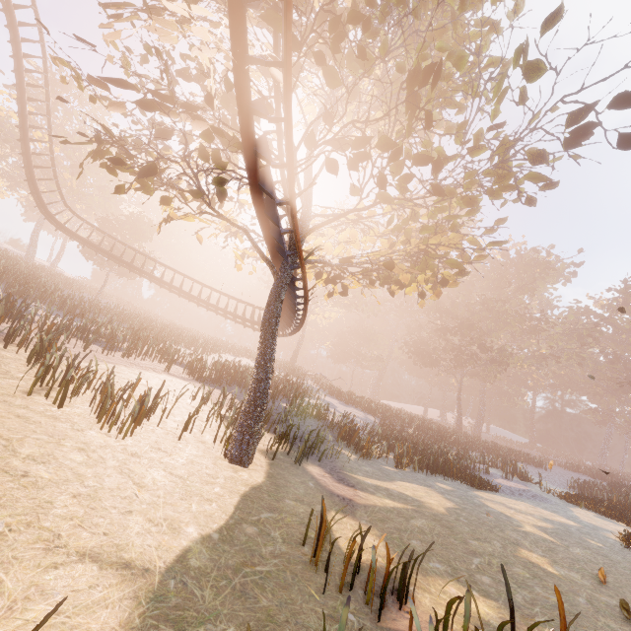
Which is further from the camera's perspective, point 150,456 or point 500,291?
point 500,291

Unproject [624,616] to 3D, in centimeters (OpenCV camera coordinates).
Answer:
(612, 596, 624)

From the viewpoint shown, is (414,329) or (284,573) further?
(414,329)

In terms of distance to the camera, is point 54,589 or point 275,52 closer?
point 54,589

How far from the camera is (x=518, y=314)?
145 feet

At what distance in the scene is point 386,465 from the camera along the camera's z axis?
15719 millimetres

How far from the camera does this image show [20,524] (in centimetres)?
440

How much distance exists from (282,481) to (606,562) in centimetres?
947

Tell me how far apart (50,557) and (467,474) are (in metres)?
18.6

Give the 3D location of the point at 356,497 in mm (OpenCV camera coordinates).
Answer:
(1250, 5558, 9641)

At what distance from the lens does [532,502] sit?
15258mm

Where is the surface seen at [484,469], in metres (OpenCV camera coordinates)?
(12.68, 11.57, 23.66)

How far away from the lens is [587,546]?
1002 centimetres

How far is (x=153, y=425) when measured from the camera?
9.40m

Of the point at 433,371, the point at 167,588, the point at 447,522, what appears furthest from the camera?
the point at 433,371

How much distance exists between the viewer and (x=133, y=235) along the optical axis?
37125 mm

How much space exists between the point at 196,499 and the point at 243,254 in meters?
14.2

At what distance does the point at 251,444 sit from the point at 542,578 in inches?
299

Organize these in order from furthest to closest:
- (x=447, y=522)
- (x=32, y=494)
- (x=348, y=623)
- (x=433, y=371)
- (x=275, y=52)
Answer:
(x=433, y=371)
(x=447, y=522)
(x=275, y=52)
(x=32, y=494)
(x=348, y=623)

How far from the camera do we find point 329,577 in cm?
543

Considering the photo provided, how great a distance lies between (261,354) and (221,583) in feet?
20.2

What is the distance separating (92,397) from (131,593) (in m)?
7.35

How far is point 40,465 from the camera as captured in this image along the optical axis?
5750mm
